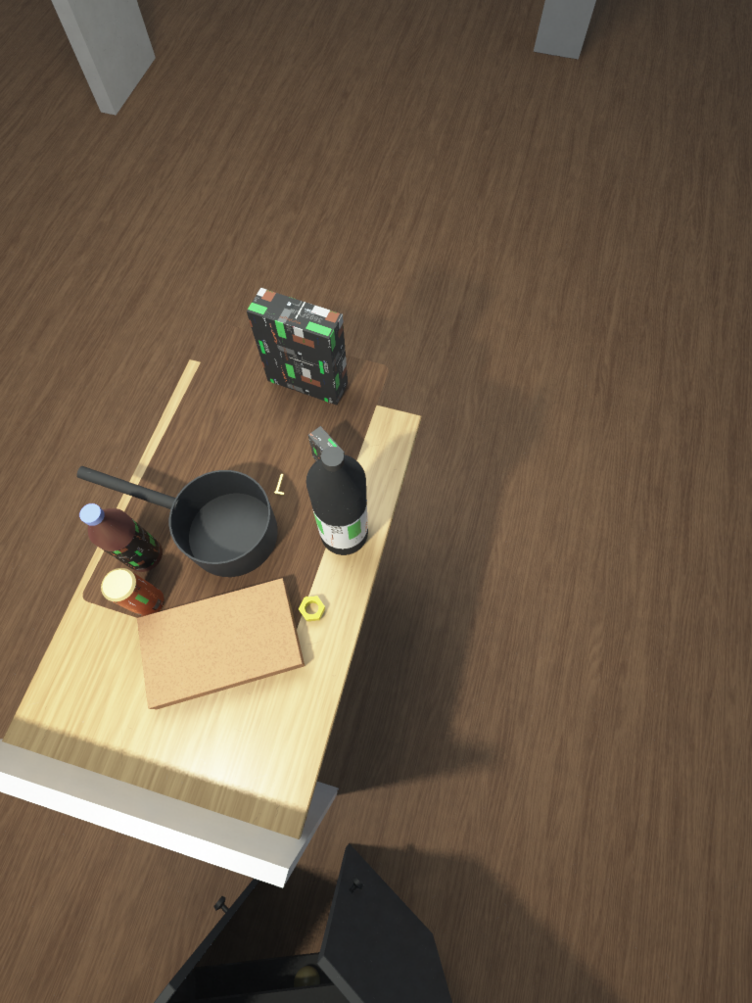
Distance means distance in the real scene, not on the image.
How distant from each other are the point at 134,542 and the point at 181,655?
20.0cm

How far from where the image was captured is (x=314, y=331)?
0.947 m

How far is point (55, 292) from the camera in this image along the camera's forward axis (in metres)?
2.307

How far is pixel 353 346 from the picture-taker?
2208mm

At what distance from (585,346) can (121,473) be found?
1.823 metres

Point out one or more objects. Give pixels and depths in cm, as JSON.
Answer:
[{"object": "nut", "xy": [308, 601], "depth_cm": 96.7}, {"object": "box", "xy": [218, 644], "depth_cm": 91.6}]

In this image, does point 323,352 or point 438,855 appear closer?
point 323,352

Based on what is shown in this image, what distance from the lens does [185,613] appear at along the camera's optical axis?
934mm

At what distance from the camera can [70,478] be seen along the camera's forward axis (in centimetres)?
198.9

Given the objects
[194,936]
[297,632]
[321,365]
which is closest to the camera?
[297,632]

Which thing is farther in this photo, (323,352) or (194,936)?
(194,936)

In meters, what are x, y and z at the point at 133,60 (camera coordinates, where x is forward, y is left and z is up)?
(2.739, 1.188, 2.163)

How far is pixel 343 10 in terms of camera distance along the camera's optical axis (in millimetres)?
3051

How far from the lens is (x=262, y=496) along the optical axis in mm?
1001

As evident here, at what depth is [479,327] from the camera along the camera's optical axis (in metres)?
2.244

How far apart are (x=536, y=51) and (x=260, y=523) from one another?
320.7 cm

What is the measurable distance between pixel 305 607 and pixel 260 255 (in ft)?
6.293

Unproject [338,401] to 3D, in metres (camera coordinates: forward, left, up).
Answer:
(1.132, 0.076, 0.203)
